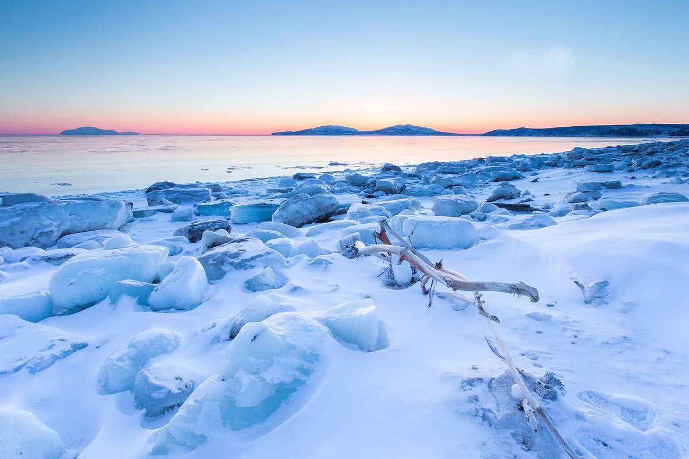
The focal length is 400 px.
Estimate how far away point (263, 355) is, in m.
2.145
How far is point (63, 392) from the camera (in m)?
2.391
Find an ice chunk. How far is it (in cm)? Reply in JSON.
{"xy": [249, 384], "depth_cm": 204.2}
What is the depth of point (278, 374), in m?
2.092
